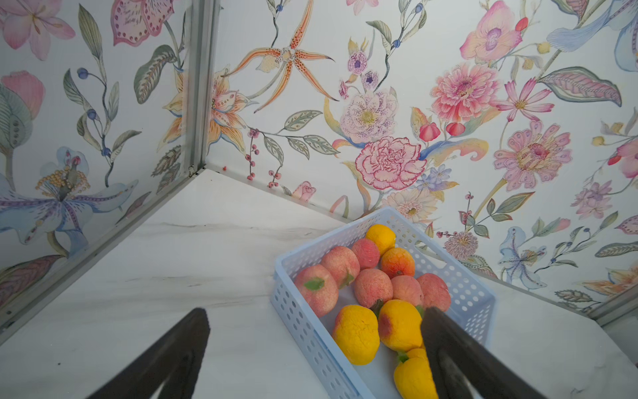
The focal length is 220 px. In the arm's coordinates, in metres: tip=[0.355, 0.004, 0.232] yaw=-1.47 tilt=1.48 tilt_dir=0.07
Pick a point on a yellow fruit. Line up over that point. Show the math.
Yellow fruit: pixel (355, 333)
Where the gripper would land: below the picture
Gap right in the picture ≈ 0.113 m
Gap up in the picture ≈ 0.096 m
Picture right, in the arm's axes = (cos(yaw), sin(yaw)) = (cos(-1.47), sin(-1.47)) = (0.101, -0.995)
Picture up, in the arm's axes = (-sin(yaw), cos(yaw)) = (0.995, 0.101)
Move = gap right × picture right + gap up × picture up = 0.113 × (0.101, -0.995) + 0.096 × (0.995, 0.101) = (0.107, -0.103) m
Goal = tip + move = (0.355, 0.004) + (0.107, -0.103) = (0.462, -0.099) m
Length of the move = √(0.107² + (-0.103)²) = 0.149 m
Lined up already (within 0.02 m)? 0.149 ≥ 0.02, so no
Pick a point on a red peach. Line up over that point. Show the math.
Red peach: pixel (315, 283)
Where the gripper would land: below the picture
Gap right in the picture ≈ 0.057 m
Gap up in the picture ≈ 0.145 m
Picture right, in the arm's axes = (cos(yaw), sin(yaw)) = (cos(-1.47), sin(-1.47)) = (0.101, -0.995)
Picture up, in the arm's axes = (-sin(yaw), cos(yaw)) = (0.995, 0.101)
Move = gap right × picture right + gap up × picture up = 0.057 × (0.101, -0.995) + 0.145 × (0.995, 0.101) = (0.150, -0.042) m
Goal = tip + move = (0.355, 0.004) + (0.150, -0.042) = (0.505, -0.038) m
Length of the move = √(0.150² + (-0.042)²) = 0.156 m
Lined up already (within 0.02 m)? 0.156 ≥ 0.02, so no
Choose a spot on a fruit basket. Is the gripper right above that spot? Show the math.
Fruit basket: pixel (349, 381)
Where the gripper would land: below the picture
Gap right in the picture ≈ 0.087 m
Gap up in the picture ≈ 0.039 m
Picture right, in the arm's axes = (cos(yaw), sin(yaw)) = (cos(-1.47), sin(-1.47)) = (0.101, -0.995)
Picture up, in the arm's axes = (-sin(yaw), cos(yaw)) = (0.995, 0.101)
Move = gap right × picture right + gap up × picture up = 0.087 × (0.101, -0.995) + 0.039 × (0.995, 0.101) = (0.048, -0.083) m
Goal = tip + move = (0.355, 0.004) + (0.048, -0.083) = (0.403, -0.079) m
Length of the move = √(0.048² + (-0.083)²) = 0.096 m
Lined up (within 0.02 m)? 0.096 ≥ 0.02, so no
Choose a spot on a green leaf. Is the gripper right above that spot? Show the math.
Green leaf: pixel (149, 72)
Where the gripper would land: below the picture
Gap right in the picture ≈ -0.268 m
Gap up in the picture ≈ 0.345 m
Picture right, in the arm's axes = (cos(yaw), sin(yaw)) = (cos(-1.47), sin(-1.47)) = (0.101, -0.995)
Picture up, in the arm's axes = (-sin(yaw), cos(yaw)) = (0.995, 0.101)
Move = gap right × picture right + gap up × picture up = -0.268 × (0.101, -0.995) + 0.345 × (0.995, 0.101) = (0.316, 0.302) m
Goal = tip + move = (0.355, 0.004) + (0.316, 0.302) = (0.671, 0.306) m
Length of the move = √(0.316² + 0.302²) = 0.437 m
Lined up (within 0.02 m)? 0.437 ≥ 0.02, so no
